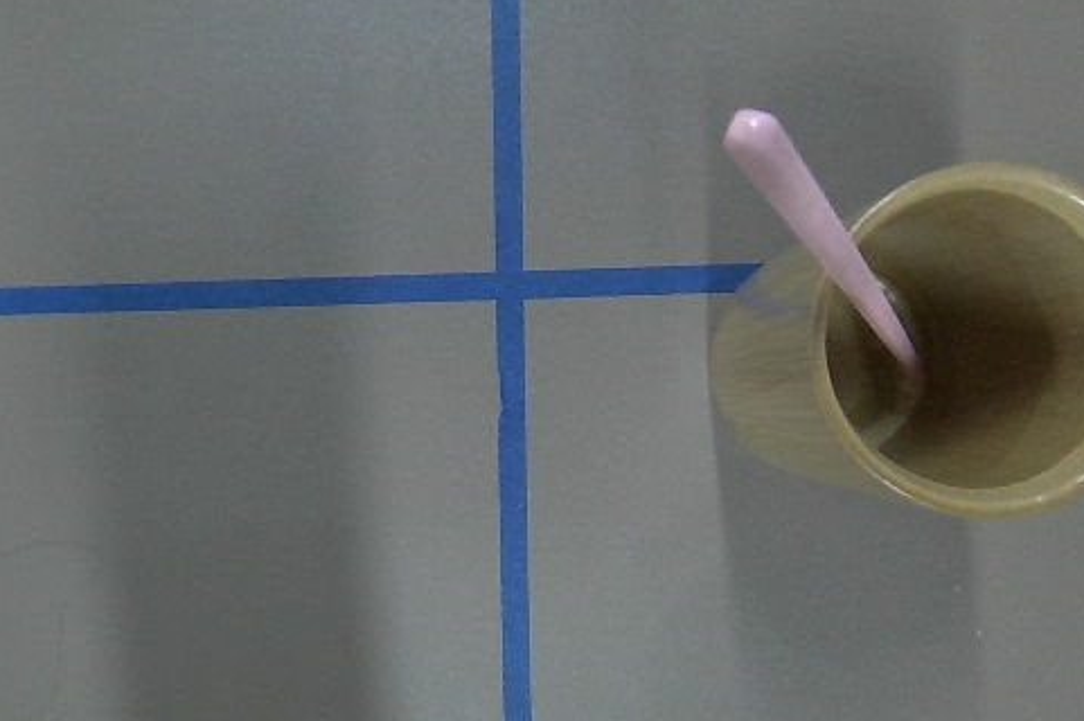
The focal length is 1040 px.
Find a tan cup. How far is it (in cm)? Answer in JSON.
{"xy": [1028, 298], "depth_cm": 27.9}
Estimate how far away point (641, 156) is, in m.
0.365
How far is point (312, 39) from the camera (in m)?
0.370
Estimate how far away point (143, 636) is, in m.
0.382
